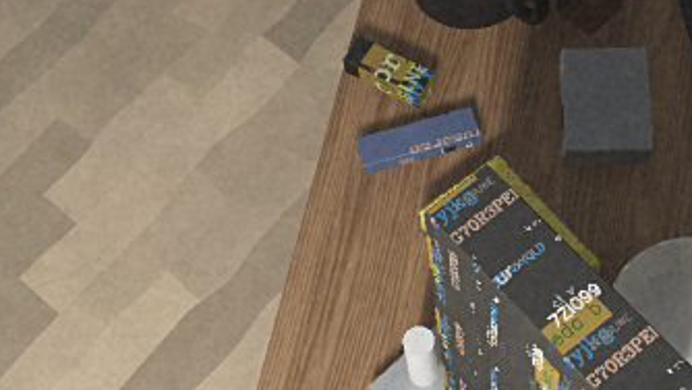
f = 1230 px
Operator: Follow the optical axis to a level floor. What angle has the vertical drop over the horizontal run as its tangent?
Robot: Approx. 61°.
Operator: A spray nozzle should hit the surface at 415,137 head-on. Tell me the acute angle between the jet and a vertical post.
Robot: Approx. 1°.
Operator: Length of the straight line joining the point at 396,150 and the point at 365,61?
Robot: Approx. 2.6 in.
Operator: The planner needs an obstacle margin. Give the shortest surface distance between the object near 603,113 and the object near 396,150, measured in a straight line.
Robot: Approx. 2.0 in.
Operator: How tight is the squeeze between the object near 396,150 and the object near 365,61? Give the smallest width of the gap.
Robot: Approx. 0.6 in.
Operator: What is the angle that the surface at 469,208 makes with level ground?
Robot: Approx. 0°.
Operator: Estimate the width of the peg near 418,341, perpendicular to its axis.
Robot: Approx. 0.7 in.
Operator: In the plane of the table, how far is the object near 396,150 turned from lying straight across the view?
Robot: Approx. 14°.
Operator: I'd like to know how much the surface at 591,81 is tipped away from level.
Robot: Approx. 0°.
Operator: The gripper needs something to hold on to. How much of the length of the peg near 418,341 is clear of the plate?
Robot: Approx. 1.9 in.
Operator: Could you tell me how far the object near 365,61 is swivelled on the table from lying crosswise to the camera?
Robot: Approx. 33°.
